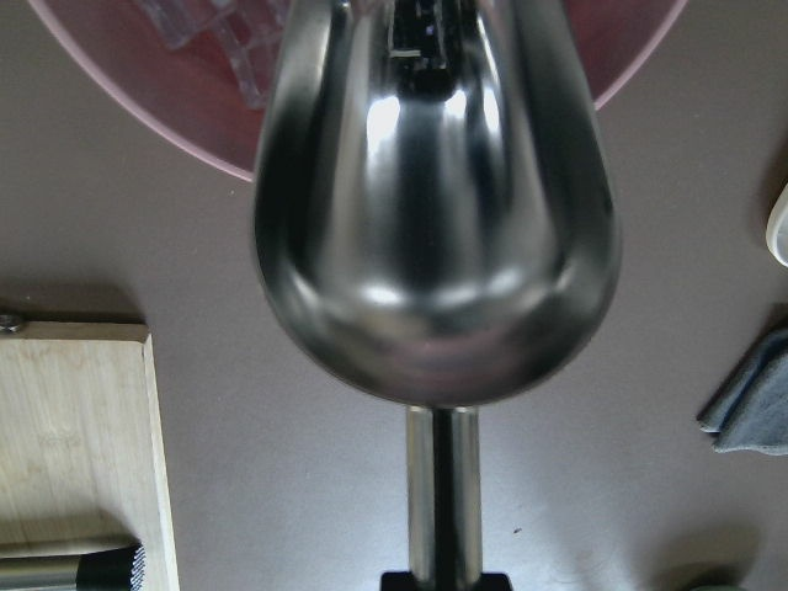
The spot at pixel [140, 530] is 1.7 centimeters above the tabletop.
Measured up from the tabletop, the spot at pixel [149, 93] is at 8.7 centimeters.
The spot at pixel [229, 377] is 0.0 centimeters above the tabletop.
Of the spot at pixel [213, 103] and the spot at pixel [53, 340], the spot at pixel [53, 340] is lower.
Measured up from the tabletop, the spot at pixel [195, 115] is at 8.0 centimeters.
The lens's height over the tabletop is 26.9 centimeters.
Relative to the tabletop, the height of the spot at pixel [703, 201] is 0.0 centimeters.
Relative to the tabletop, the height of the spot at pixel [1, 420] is 1.8 centimeters.
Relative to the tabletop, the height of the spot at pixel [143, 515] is 1.7 centimeters.
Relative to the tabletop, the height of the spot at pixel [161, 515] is 1.6 centimeters.
